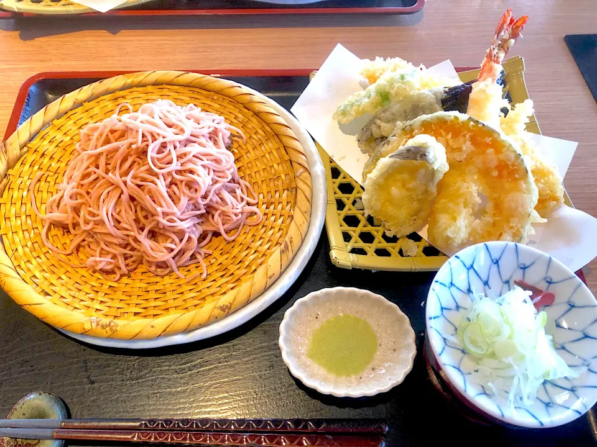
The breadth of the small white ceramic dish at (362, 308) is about 9 centimeters.
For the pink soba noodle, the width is 16 centimeters.
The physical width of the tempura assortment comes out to 16 centimeters.
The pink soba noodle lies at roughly 35 centimeters from the camera.
